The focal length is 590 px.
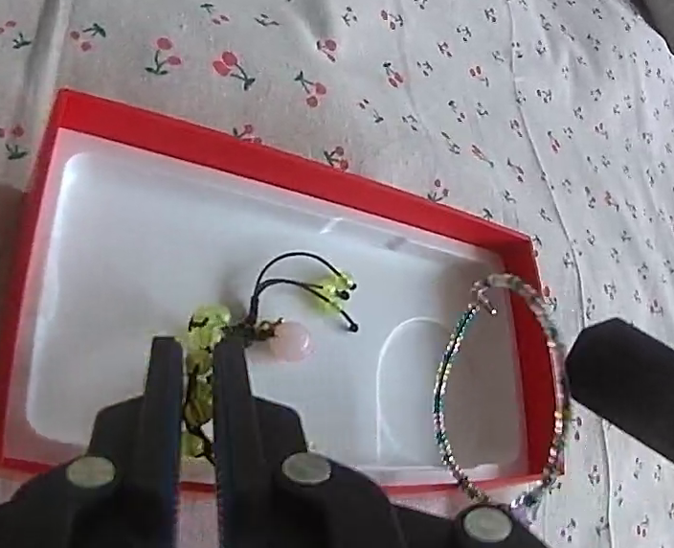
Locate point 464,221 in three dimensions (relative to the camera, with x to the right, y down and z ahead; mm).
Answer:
(45, -17, 203)

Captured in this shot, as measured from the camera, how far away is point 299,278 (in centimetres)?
17.4

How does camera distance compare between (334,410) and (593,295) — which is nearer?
(334,410)

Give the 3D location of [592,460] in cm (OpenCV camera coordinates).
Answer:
(14.0, 10.0, 28.4)

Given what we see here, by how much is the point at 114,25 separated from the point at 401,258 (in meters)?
0.136

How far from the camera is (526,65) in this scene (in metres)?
0.392

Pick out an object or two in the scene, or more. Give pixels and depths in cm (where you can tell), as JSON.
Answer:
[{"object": "red box", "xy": [27, 266], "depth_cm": 10.9}, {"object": "green bead bracelet", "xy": [201, 333]}]

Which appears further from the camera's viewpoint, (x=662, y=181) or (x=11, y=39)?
(x=662, y=181)

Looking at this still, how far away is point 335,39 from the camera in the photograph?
0.892 ft

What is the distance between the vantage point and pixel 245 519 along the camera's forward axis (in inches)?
2.95

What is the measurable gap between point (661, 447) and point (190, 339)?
113 millimetres

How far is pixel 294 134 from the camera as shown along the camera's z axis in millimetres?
230

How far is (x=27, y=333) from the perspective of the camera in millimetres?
116

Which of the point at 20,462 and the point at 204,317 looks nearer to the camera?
the point at 20,462

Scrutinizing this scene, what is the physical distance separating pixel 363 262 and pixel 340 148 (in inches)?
2.71

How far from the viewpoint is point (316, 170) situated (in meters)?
0.169

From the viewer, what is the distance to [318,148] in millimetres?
235

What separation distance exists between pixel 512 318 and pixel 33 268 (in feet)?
0.554
